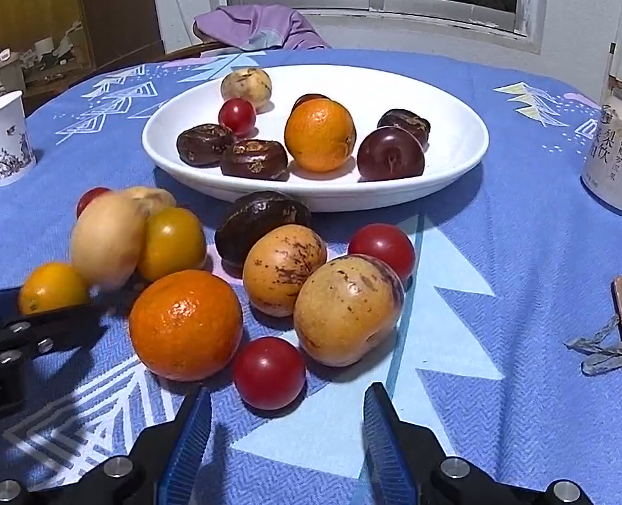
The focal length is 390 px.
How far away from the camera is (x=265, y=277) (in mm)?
155

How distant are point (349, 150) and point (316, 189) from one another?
2.80 inches

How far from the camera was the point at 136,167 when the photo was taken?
29.6 cm

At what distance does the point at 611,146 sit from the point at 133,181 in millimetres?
372

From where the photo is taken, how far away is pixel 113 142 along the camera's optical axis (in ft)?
1.14

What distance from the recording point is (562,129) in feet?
1.18

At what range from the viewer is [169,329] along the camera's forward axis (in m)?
0.13

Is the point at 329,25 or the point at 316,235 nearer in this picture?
the point at 316,235

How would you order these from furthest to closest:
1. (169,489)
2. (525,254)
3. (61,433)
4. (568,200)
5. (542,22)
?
(542,22) → (568,200) → (525,254) → (61,433) → (169,489)

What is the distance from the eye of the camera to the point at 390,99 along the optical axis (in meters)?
0.35

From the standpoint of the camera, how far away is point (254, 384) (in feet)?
0.43

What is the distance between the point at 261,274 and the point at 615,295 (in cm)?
19.6

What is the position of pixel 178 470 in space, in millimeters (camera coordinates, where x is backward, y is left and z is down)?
(-72, 28, 46)

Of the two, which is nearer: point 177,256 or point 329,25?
point 177,256

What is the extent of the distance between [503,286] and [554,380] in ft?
0.20

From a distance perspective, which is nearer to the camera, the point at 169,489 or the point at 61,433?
the point at 169,489

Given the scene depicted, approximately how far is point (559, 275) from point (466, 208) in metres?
0.07

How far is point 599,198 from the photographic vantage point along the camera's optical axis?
261 mm

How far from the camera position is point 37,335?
4.78 inches

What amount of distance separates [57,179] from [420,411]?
341mm

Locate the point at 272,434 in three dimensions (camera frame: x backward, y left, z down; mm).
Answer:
(-133, 14, 67)

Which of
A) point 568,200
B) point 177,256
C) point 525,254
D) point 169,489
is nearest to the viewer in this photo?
point 169,489

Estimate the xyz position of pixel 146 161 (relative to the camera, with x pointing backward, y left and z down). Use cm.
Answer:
(-30.3, 13.6, -7.9)
